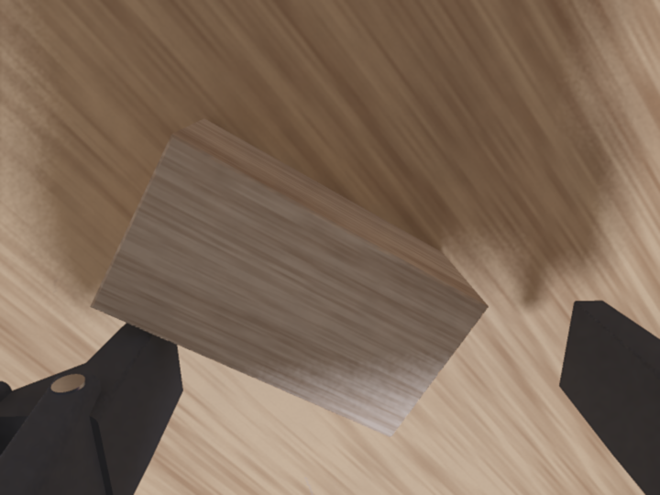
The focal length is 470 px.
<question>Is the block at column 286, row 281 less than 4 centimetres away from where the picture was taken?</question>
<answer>No.</answer>
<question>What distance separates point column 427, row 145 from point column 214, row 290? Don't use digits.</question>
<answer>Six centimetres.</answer>
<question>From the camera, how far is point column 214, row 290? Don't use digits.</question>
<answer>Nine centimetres.</answer>
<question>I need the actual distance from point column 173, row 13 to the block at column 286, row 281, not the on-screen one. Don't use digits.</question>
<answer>Six centimetres.</answer>
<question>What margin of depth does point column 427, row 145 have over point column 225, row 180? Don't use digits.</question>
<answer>Three centimetres.</answer>
